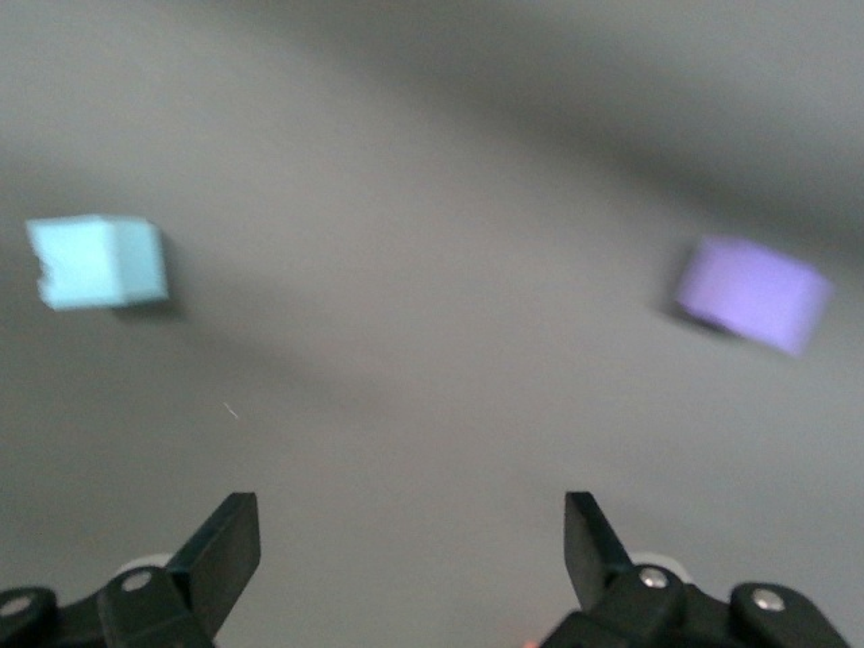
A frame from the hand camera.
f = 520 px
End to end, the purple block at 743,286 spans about 0.123 m.
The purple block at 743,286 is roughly 0.064 m across.
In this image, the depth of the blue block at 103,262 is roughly 0.390 m.
